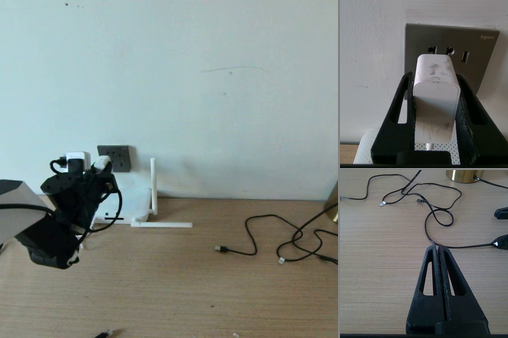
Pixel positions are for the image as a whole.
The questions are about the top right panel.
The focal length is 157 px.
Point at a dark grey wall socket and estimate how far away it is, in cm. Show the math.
Location: (476, 58)
Edge pixels: (405, 37), (488, 62)
Span in pixels = sqrt((488 - 405)**2 + (62 - 37)**2) = 87 px
Real span ~ 8.9 cm
Distance = focal length * real span / span in pixels = 157 * 8.9 / 87 = 16.1 cm
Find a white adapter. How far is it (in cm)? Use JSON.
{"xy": [436, 96], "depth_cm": 9.9}
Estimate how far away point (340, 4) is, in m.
0.140
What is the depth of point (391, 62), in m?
0.172
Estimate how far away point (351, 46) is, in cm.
16.2
